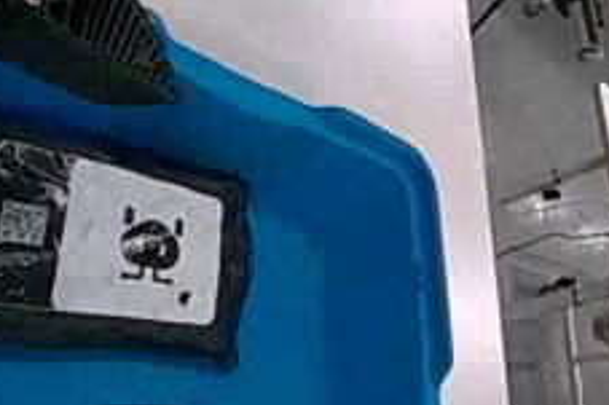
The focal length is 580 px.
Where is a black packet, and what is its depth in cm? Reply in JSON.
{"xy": [79, 248], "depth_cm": 21.0}
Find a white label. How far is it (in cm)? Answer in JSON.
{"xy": [138, 256], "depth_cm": 22.6}
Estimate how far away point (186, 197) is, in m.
0.247
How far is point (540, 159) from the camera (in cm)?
262.1
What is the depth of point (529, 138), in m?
2.587
